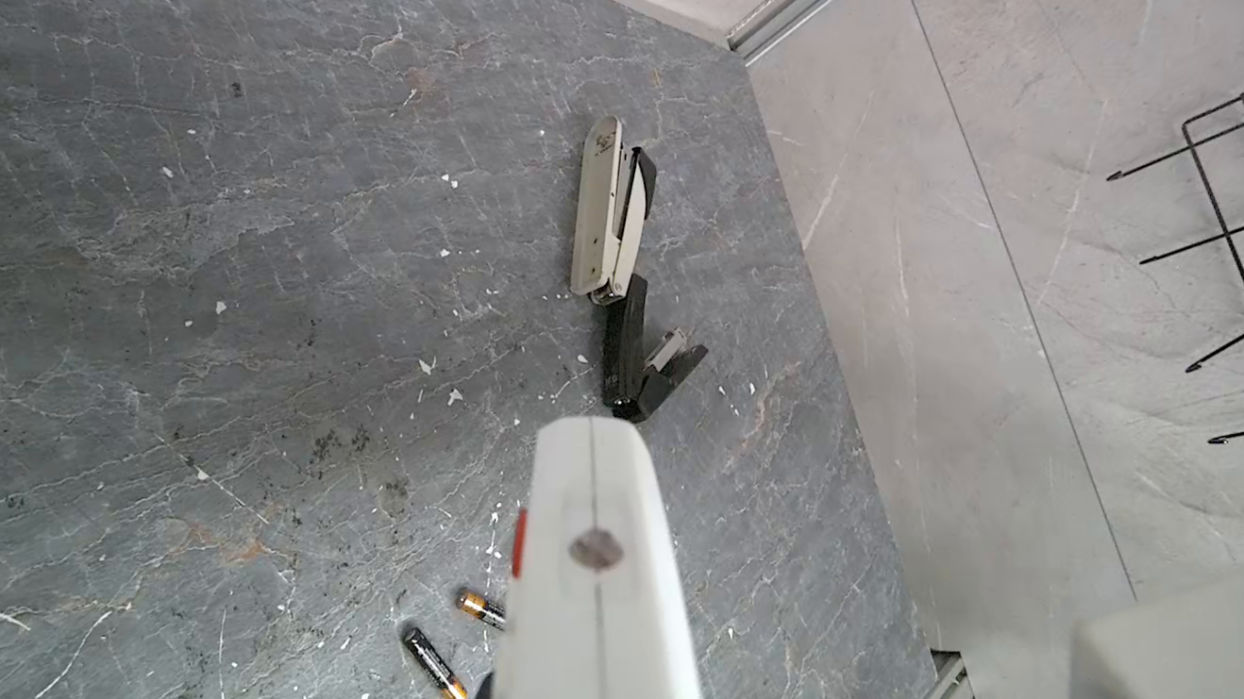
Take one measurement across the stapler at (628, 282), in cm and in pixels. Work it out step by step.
Actual size ~ 22.1 cm
Edges: (588, 134), (661, 403)
Apparent size = sqrt((661 - 588)**2 + (403 - 134)**2) = 279 px
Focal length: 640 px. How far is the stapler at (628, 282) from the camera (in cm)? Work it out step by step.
Depth = focal length * actual size / apparent size = 640 * 22.1 / 279 = 50.7 cm
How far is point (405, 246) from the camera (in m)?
0.397
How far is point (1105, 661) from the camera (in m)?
0.068
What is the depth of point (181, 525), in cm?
28.2
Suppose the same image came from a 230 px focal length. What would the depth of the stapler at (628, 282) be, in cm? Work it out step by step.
Depth = focal length * actual size / apparent size = 230 * 22.1 / 279 = 18.2 cm
